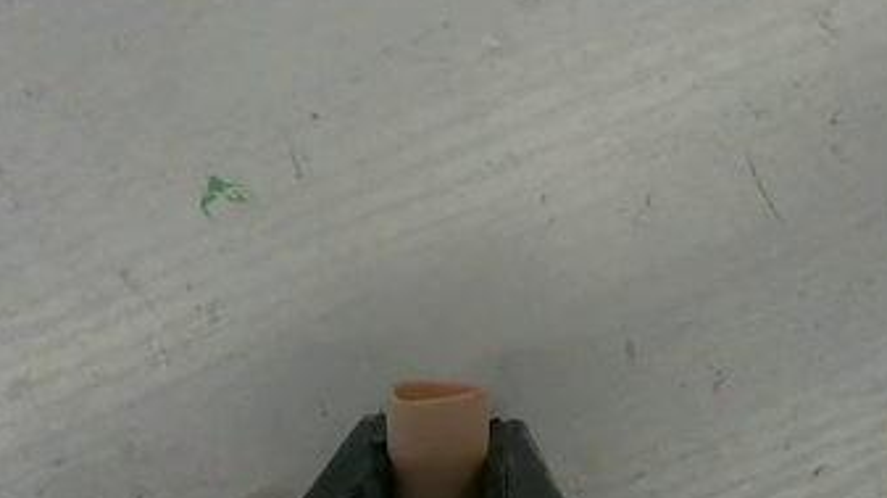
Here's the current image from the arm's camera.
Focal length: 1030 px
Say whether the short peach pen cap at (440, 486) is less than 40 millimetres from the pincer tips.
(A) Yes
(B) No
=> A
